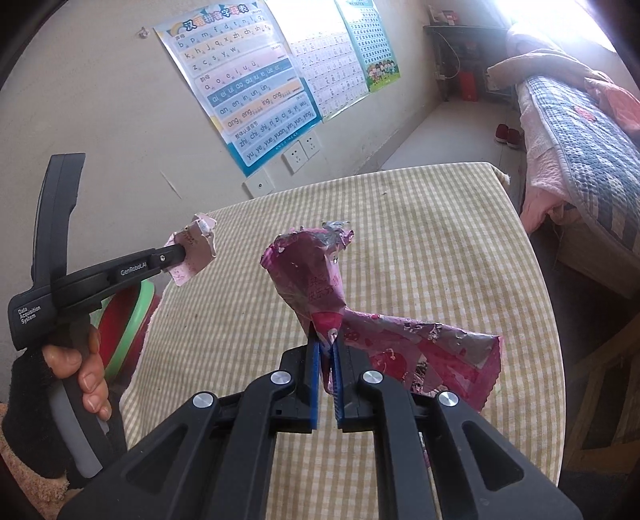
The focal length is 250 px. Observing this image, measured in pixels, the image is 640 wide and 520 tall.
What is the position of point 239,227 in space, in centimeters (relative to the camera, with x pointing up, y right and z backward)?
(7.3, -14.2, -40.9)

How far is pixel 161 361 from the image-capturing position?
282mm

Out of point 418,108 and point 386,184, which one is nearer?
point 386,184

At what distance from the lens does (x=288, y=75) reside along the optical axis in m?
0.646

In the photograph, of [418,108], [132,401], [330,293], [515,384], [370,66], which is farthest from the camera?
[418,108]

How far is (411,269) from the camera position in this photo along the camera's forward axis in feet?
0.779

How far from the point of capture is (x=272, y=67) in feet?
1.937

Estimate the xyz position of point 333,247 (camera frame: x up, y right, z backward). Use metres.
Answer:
(0.010, 0.006, -0.109)

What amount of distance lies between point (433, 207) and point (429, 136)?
53.14 inches

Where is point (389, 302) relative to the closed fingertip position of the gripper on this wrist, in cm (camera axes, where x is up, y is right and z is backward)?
(0.6, 6.4, -9.5)

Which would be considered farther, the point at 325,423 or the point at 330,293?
the point at 325,423

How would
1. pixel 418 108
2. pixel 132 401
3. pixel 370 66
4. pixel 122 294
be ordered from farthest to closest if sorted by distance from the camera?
pixel 418 108 → pixel 370 66 → pixel 122 294 → pixel 132 401

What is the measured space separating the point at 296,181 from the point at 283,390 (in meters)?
0.855

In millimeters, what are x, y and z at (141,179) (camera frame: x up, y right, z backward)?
(228, -451, -466)

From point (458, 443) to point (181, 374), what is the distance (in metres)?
0.315

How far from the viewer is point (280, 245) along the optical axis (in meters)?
0.111

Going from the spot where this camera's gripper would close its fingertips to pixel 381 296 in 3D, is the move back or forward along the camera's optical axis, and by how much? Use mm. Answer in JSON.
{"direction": "forward", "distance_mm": 102}

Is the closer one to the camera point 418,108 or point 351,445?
point 351,445

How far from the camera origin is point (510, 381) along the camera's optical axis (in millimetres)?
135

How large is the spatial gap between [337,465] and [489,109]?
7.430ft

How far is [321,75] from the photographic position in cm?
73.4

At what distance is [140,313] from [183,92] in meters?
0.559

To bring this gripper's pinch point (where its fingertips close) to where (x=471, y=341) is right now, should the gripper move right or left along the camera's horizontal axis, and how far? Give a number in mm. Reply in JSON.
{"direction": "right", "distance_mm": 74}

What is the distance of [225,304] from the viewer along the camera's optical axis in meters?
0.305

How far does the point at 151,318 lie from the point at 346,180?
0.400m

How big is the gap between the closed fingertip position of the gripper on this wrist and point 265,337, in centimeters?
14.1

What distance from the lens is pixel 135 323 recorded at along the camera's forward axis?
314mm
